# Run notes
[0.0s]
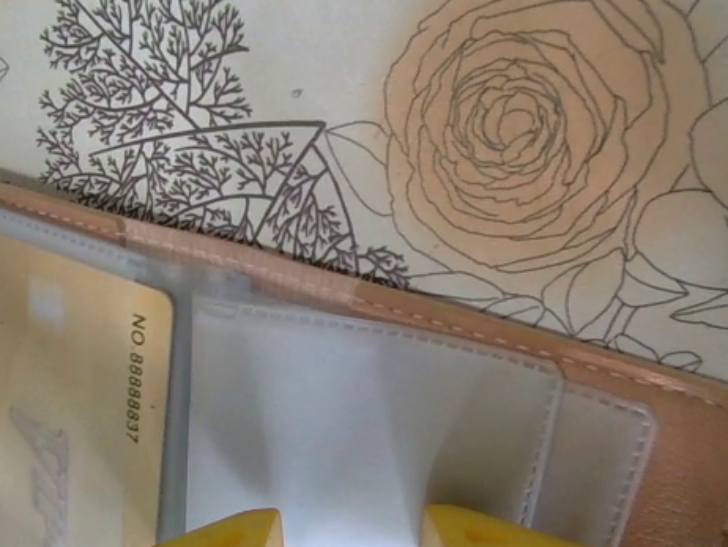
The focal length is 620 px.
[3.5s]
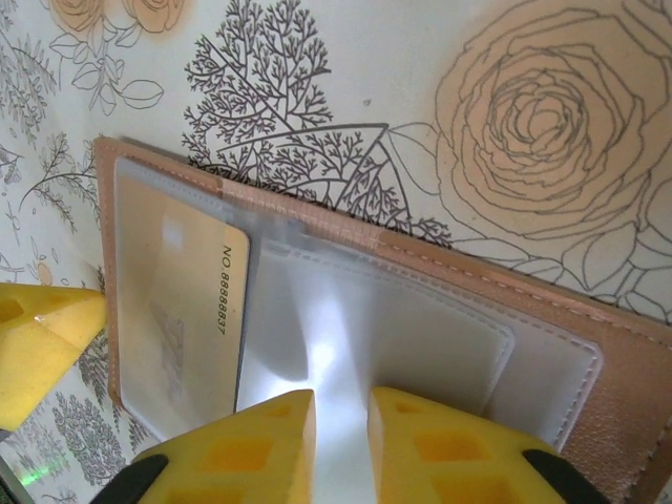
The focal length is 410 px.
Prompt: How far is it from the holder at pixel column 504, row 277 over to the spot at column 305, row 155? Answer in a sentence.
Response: The holder at pixel column 504, row 277 and the spot at column 305, row 155 sit about 2.0 inches from each other.

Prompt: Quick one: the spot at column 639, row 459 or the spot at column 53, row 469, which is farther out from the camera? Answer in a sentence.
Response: Of the spot at column 53, row 469 and the spot at column 639, row 459, the one sitting further away is the spot at column 53, row 469.

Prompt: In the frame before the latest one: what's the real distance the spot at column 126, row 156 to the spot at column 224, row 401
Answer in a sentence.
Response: The segment joining the spot at column 126, row 156 and the spot at column 224, row 401 has a length of 1.9 inches.

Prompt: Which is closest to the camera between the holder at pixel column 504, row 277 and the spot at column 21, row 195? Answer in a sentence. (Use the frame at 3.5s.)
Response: Between the holder at pixel column 504, row 277 and the spot at column 21, row 195, the one more in the foreground is the holder at pixel column 504, row 277.

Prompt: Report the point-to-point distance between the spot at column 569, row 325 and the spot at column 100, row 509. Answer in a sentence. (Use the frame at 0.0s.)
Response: The spot at column 100, row 509 lies at a distance from the spot at column 569, row 325 of about 3.7 inches.

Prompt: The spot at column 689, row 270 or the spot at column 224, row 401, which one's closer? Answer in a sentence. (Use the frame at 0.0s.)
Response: Of the spot at column 224, row 401 and the spot at column 689, row 270, nearest the camera position is the spot at column 689, row 270.

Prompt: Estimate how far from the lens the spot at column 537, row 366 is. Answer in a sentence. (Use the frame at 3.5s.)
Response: Seen from the camera, the spot at column 537, row 366 lies at a depth of 2.9 inches.

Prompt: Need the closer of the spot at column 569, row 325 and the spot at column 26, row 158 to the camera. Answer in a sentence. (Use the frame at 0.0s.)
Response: Of the two, the spot at column 569, row 325 and the spot at column 26, row 158, the one nearest the camera is the spot at column 569, row 325.

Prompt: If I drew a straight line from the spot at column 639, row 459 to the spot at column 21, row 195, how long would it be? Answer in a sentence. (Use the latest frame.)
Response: From the spot at column 639, row 459 to the spot at column 21, row 195 it is 9.2 inches.

